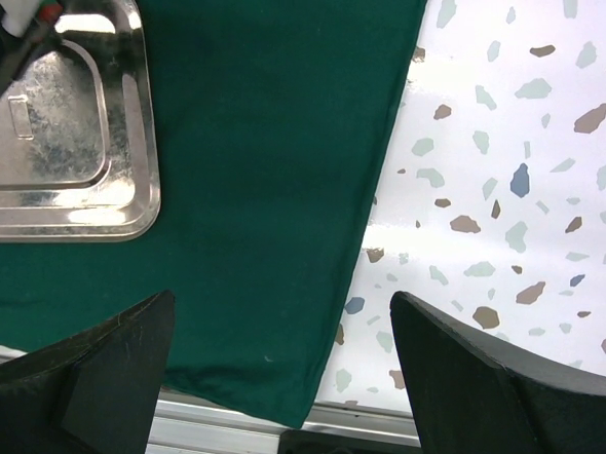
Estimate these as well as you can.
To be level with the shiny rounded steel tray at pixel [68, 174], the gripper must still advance 134 mm.
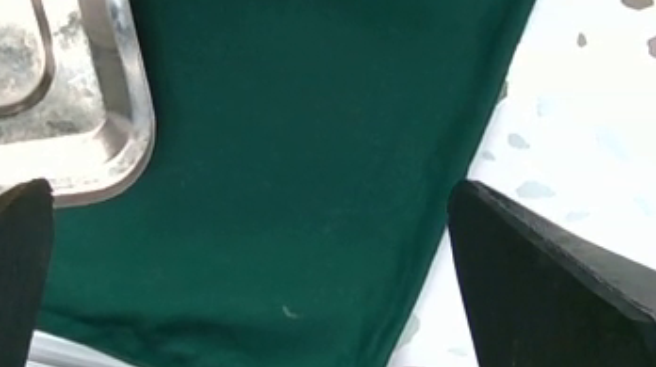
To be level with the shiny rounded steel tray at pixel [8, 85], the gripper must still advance 104 mm.
